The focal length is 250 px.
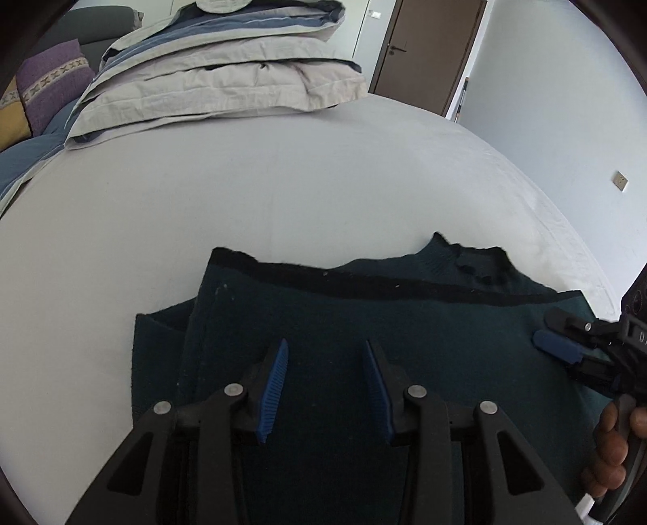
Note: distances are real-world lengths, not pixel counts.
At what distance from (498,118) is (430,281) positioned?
2348mm

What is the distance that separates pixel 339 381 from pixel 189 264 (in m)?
0.135

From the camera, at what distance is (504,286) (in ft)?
0.686

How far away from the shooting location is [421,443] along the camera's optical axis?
55mm

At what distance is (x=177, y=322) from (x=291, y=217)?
0.136m

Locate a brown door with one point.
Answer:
(428, 53)

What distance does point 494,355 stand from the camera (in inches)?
6.07

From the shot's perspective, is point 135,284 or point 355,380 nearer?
point 355,380

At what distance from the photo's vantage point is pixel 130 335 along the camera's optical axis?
0.126 m

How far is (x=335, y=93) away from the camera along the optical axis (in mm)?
394

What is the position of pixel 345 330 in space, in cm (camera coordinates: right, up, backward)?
(1.3, -2.9, -14.6)

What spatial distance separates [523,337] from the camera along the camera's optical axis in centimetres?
17.2

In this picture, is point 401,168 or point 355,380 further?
point 401,168

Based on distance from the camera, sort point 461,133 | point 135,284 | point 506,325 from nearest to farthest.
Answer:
point 135,284 < point 506,325 < point 461,133

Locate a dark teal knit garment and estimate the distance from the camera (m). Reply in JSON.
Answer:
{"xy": [404, 323], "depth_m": 0.156}

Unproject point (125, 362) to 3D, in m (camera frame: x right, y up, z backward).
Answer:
(-0.124, -0.051, -0.115)

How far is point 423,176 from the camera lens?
342 millimetres

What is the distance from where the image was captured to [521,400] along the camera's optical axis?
0.133 metres

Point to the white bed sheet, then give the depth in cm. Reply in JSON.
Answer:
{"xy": [282, 181], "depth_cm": 25.6}

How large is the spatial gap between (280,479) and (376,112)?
0.768 m
